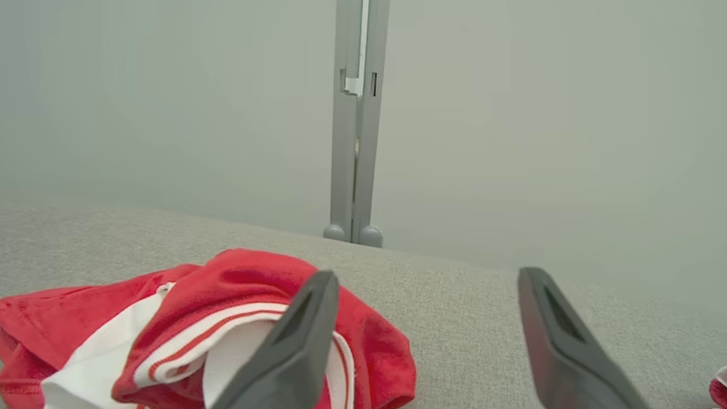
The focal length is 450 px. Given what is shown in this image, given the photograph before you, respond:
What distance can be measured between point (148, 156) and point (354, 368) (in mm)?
782

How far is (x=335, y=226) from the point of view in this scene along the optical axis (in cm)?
82.6

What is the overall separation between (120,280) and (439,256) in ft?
1.79

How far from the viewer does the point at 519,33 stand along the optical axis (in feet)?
2.16

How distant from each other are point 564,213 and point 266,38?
0.55 metres

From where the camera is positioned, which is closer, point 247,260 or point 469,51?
point 247,260

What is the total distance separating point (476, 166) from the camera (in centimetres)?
73.8

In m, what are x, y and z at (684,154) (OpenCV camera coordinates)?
(0.491, -0.079, 0.650)

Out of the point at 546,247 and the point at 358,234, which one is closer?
the point at 546,247

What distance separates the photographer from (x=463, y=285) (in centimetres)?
41.4

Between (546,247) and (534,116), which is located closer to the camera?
(534,116)

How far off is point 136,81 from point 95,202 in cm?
35.7

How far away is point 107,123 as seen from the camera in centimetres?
85.7

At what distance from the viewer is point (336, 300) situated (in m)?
0.10

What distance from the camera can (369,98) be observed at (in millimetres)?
741

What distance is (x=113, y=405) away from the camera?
0.20 m

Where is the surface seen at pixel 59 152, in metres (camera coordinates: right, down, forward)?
(-0.568, -0.095, 0.903)

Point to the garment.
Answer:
(101, 349)
